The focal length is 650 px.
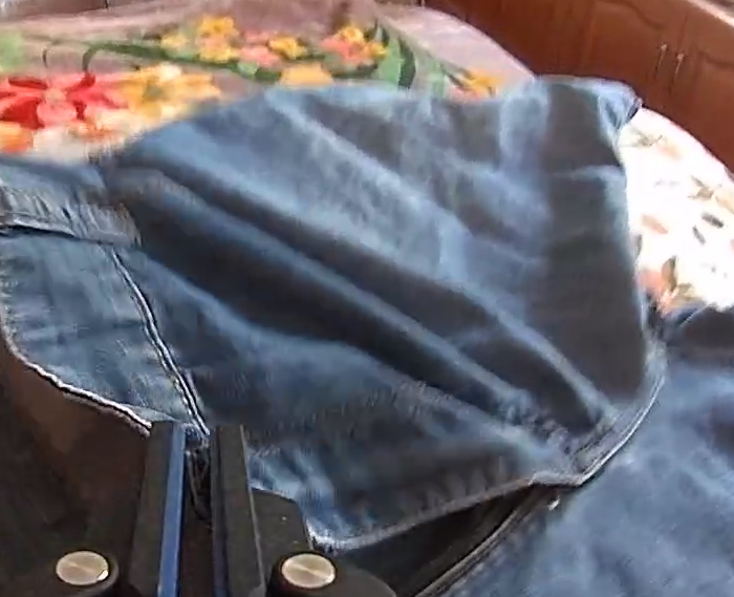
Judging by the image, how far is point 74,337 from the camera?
163 mm

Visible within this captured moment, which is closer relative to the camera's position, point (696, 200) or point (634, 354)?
point (634, 354)

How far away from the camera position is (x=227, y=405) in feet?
0.609

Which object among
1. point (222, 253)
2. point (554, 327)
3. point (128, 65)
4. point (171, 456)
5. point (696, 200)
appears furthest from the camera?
point (128, 65)

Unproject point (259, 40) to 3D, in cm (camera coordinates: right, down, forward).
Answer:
(-18.3, -48.2, 113.0)

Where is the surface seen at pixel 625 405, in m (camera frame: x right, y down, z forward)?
(0.100, 0.039, 0.231)

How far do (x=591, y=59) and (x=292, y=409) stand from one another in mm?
1693

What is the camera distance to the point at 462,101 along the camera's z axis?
1.185ft

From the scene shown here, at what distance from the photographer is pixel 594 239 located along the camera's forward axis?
28.7cm

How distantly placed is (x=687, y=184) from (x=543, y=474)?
0.326 meters

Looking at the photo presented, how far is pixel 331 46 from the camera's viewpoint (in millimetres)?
1163

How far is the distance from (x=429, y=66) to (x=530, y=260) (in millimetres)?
994

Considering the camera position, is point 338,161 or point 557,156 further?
point 557,156

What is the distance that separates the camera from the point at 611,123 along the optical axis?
39.7cm

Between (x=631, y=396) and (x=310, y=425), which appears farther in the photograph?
(x=631, y=396)

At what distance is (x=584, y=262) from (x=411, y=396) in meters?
0.124

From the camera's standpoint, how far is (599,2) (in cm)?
152.1

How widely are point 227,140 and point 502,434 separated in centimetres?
18.2

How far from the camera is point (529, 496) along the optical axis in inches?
7.63

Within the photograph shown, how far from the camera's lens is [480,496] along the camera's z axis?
18.2 centimetres

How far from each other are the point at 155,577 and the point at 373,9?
4.764 ft

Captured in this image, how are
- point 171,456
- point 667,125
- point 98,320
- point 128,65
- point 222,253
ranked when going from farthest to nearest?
point 128,65 → point 667,125 → point 222,253 → point 98,320 → point 171,456

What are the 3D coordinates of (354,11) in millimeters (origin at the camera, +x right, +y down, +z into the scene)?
(-1, -618, 1312)
